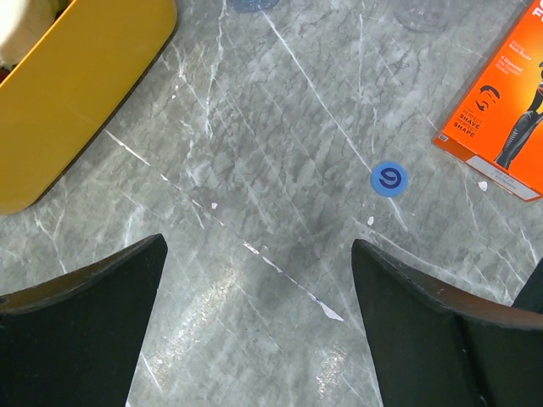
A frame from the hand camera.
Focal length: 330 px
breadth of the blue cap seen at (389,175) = 3 centimeters
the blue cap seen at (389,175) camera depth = 30 centimeters
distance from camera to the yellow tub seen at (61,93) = 25 centimeters
